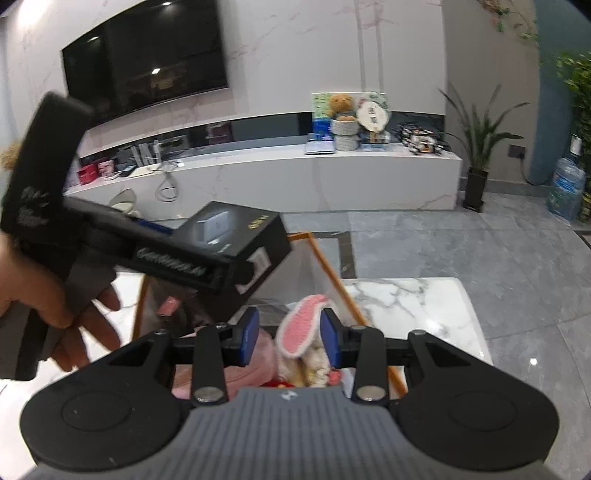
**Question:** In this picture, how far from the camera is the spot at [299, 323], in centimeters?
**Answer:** 25.2 centimeters

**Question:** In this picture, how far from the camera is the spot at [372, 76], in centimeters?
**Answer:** 125.0 centimeters

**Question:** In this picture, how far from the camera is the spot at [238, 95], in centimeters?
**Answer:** 138.2 centimeters

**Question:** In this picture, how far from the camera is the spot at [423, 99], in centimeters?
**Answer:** 127.1 centimeters

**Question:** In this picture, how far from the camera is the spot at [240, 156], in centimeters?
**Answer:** 145.3 centimeters

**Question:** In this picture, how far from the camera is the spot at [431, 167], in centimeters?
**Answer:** 125.6 centimeters

